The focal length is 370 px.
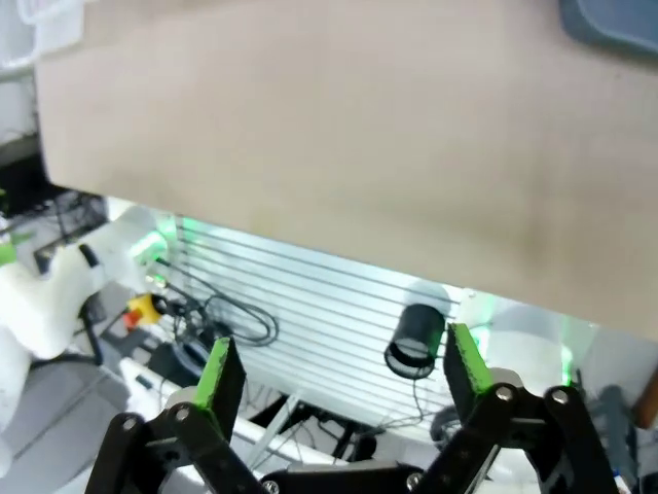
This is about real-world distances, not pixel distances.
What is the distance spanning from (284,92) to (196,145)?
0.154 meters

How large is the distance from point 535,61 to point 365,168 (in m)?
0.209

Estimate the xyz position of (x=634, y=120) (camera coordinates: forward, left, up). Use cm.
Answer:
(25.4, -29.2, 12.8)

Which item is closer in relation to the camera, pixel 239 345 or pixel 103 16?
pixel 103 16

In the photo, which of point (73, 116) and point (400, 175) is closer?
point (400, 175)

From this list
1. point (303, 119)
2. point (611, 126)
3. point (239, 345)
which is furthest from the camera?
point (239, 345)

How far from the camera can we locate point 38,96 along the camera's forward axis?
579 mm

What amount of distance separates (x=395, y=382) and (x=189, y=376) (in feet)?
1.785

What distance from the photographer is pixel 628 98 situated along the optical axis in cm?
24.7

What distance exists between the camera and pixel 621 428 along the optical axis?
1.110m

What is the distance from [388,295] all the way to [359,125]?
0.332 m

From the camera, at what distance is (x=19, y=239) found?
6.364 ft

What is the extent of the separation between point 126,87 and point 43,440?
129.34 inches

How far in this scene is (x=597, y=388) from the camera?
51.30 inches

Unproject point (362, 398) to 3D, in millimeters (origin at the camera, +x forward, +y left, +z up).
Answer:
(762, -70, -308)

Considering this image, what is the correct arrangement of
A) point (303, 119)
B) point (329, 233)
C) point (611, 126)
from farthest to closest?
point (329, 233)
point (303, 119)
point (611, 126)

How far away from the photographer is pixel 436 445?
0.716 metres

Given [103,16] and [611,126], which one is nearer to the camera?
[611,126]

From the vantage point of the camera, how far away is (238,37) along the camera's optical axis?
14.82 inches

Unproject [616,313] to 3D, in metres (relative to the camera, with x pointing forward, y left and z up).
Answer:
(0.338, -0.331, -0.067)

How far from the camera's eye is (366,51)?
0.335 metres

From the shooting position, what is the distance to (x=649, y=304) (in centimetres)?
31.5

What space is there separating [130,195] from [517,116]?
1.897ft
